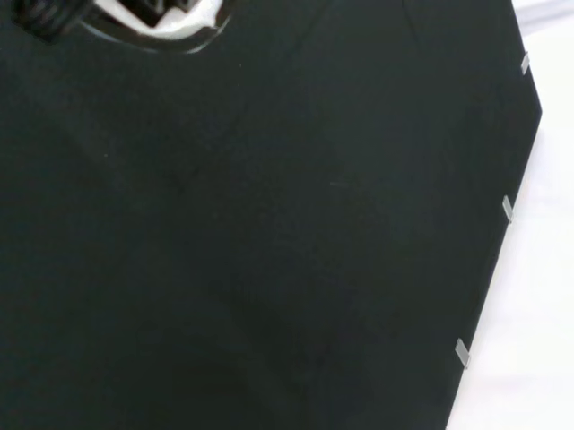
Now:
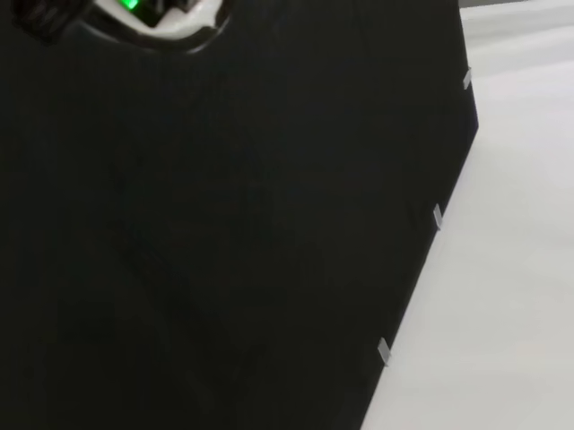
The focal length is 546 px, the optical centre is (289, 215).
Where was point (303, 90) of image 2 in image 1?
[353, 86]
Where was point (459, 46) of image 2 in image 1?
[513, 31]
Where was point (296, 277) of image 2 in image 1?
[361, 277]
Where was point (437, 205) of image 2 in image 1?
[505, 197]
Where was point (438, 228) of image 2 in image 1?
[509, 221]
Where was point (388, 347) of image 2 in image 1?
[466, 348]
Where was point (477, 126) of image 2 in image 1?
[541, 112]
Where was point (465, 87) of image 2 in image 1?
[524, 72]
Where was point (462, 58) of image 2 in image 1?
[517, 43]
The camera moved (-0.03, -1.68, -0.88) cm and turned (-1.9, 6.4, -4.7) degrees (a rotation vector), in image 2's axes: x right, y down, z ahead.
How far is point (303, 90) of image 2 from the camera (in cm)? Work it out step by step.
In image 1: (353, 86)
Lens distortion: small
With the camera's turn undone = (353, 86) rotated by (1.9, -6.4, 4.7) degrees = (303, 71)
Disparity in y = 71 - 90 = -19 px
Pixels from centre = 71 - 215 = -144 px
Depth = (focal length * move down - pixels from centre * move ahead) / disparity = (546 * (-1.68) - (-144) * (-0.88)) / (-19) = (-917.28 - 126.72) / (-19) = -1044 / (-19) = 54.9 cm
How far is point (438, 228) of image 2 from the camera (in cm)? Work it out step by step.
In image 1: (509, 221)
Lens distortion: small
With the camera's turn undone = (509, 221) rotated by (1.9, -6.4, 4.7) degrees = (440, 218)
Disparity in y = 218 - 228 = -10 px
Pixels from centre = 218 - 215 = 3 px
Depth = (focal length * move down - pixels from centre * move ahead) / disparity = (546 * (-1.68) - 3 * (-0.88)) / (-10) = (-917.28 - (-2.64)) / (-10) = -914.64 / (-10) = 91.5 cm
